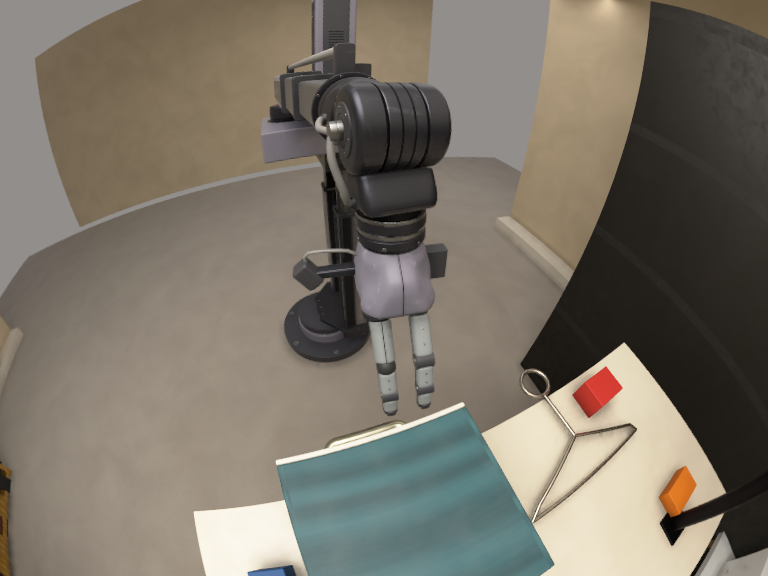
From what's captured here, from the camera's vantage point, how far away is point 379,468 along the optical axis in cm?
23.2

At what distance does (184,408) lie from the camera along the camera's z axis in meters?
1.122

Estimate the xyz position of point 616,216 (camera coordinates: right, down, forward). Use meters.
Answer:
(0.783, -0.241, 0.747)

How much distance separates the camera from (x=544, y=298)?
180.6 cm

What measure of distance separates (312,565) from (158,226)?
336.6 centimetres

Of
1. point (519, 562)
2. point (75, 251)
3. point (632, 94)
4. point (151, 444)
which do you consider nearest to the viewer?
point (519, 562)

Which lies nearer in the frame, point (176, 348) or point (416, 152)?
point (416, 152)

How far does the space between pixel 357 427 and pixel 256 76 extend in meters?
3.691

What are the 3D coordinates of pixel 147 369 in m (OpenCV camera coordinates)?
(-1.351, 0.465, 1.243)

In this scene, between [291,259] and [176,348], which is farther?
[291,259]

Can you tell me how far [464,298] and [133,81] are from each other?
4277 mm

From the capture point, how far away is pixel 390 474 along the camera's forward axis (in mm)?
228

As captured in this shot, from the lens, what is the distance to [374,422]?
1181mm

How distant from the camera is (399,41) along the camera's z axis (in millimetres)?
2835

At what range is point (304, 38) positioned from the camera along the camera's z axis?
2.476 m

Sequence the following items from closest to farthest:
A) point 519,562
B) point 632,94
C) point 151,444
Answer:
point 519,562, point 151,444, point 632,94

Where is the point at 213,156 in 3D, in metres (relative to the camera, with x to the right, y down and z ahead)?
(-2.171, -1.674, 3.028)

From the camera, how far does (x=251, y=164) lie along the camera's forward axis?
3.315 m

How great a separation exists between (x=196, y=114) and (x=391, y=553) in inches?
159.18

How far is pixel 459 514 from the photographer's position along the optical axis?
19.8 centimetres

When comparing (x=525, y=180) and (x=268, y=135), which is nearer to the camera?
(x=268, y=135)

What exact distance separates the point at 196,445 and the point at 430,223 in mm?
2301

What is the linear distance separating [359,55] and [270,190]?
6.753ft
